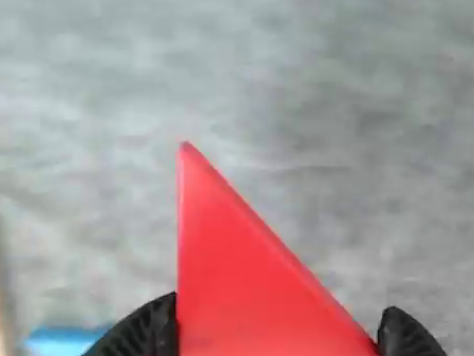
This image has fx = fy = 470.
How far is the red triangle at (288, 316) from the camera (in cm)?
11.5
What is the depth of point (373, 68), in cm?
15.6
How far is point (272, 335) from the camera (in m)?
0.116
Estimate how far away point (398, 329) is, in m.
0.113
